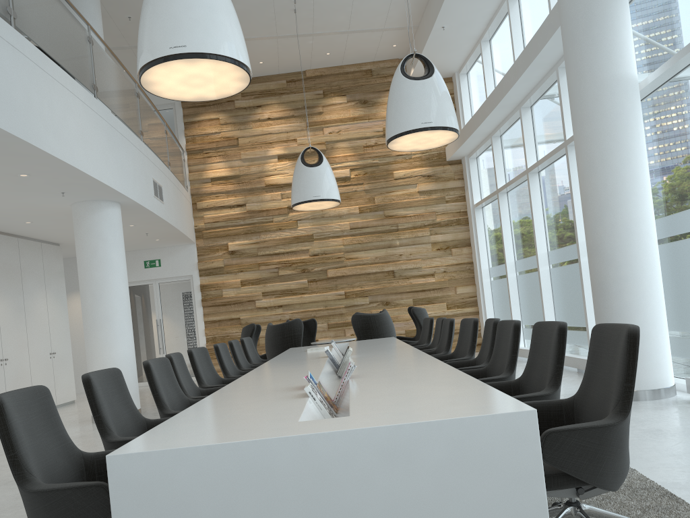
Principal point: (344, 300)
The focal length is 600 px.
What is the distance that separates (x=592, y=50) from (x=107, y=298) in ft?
22.0

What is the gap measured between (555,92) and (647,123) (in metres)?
2.65

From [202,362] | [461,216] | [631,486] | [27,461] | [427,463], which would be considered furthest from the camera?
[461,216]

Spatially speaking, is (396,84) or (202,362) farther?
(396,84)

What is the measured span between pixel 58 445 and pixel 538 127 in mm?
8942

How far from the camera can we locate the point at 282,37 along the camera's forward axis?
1178 centimetres

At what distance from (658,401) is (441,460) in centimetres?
447

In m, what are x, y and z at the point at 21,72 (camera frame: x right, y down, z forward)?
(-3.11, -2.19, 5.73)

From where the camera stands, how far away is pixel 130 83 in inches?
365

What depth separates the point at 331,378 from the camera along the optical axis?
15.3 ft

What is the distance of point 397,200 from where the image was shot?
43.8 feet

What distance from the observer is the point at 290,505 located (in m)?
2.06

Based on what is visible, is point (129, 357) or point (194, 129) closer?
point (129, 357)

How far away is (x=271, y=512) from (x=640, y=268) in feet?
16.3

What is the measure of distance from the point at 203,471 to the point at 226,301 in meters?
11.6

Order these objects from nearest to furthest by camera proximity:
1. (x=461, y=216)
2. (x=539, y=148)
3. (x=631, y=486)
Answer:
(x=631, y=486) < (x=539, y=148) < (x=461, y=216)

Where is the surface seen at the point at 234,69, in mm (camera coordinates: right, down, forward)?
(-844, -1765, 4577)

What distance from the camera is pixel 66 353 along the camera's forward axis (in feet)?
37.5

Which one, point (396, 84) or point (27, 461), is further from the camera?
point (396, 84)

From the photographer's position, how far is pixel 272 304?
13.4 metres

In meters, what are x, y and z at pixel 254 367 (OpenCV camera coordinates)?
(-1.14, 0.84, 7.52)

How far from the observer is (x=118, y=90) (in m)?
8.65

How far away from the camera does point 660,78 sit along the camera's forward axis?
5.92 meters
